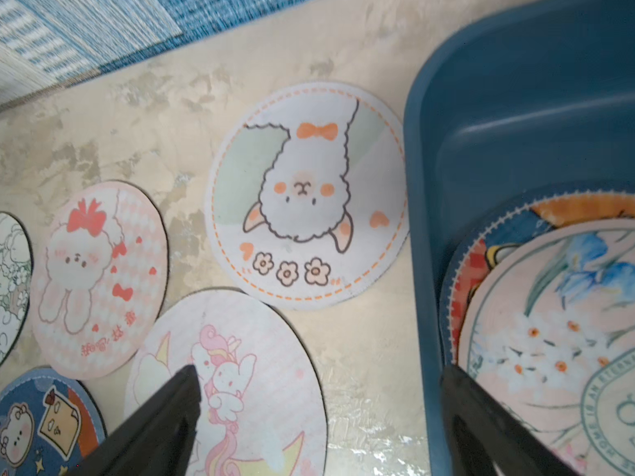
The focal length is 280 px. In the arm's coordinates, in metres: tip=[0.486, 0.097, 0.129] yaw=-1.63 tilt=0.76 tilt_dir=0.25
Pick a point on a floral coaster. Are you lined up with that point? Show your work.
Floral coaster: at (592, 325)
Going straight down, the gripper lands at: (364, 343)
Offset right in the image ≈ 0.126 m
Offset up in the image ≈ 0.016 m
Image right, in the arm's axes = (cos(yaw), sin(yaw)) = (cos(-1.63), sin(-1.63)) = (-0.059, -0.998)
Image up, in the arm's axes = (-sin(yaw), cos(yaw)) = (0.998, -0.059)
Move = offset right × image right + offset up × image up = 0.126 × (-0.059, -0.998) + 0.016 × (0.998, -0.059) = (0.009, -0.127) m
New position = tip + move = (0.486, 0.097) + (0.009, -0.127) = (0.495, -0.030) m
Distance to move = √(0.009² + (-0.127)²) = 0.127 m
Lined up (within 0.02 m)? 0.127 ≥ 0.02, so no
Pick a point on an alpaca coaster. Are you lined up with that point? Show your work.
Alpaca coaster: at (307, 193)
Going straight down, the gripper lands at: (364, 343)
Offset right in the image ≈ -0.042 m
Offset up in the image ≈ 0.107 m
Image right, in the arm's axes = (cos(yaw), sin(yaw)) = (cos(-1.63), sin(-1.63)) = (-0.059, -0.998)
Image up, in the arm's axes = (-sin(yaw), cos(yaw)) = (0.998, -0.059)
Move = offset right × image right + offset up × image up = -0.042 × (-0.059, -0.998) + 0.107 × (0.998, -0.059) = (0.109, 0.036) m
New position = tip + move = (0.486, 0.097) + (0.109, 0.036) = (0.595, 0.133) m
Distance to move = √(0.109² + 0.036²) = 0.115 m
Lined up (within 0.02 m)? 0.115 ≥ 0.02, so no
